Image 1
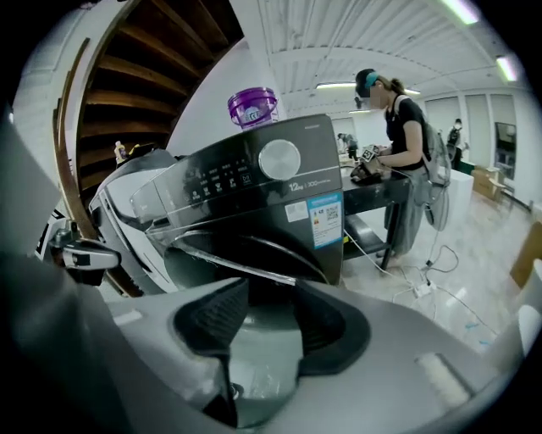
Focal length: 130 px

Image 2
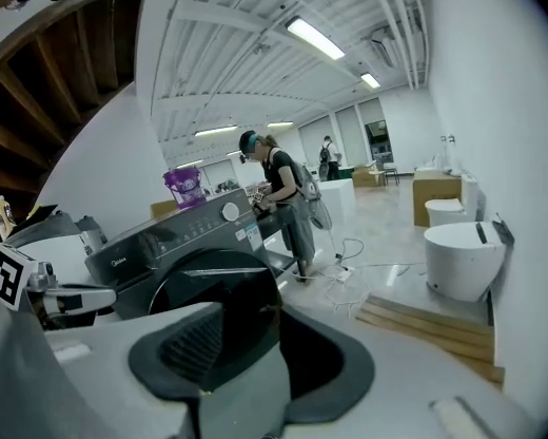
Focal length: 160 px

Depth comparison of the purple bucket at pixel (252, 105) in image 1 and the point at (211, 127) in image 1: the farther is the point at (211, 127) in image 1.
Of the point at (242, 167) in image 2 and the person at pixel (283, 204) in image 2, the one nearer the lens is the person at pixel (283, 204) in image 2.
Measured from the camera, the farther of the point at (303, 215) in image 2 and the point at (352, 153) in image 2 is the point at (352, 153) in image 2.
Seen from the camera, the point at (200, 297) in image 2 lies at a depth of forty-two centimetres.
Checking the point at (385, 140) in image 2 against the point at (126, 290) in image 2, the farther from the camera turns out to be the point at (385, 140) in image 2.
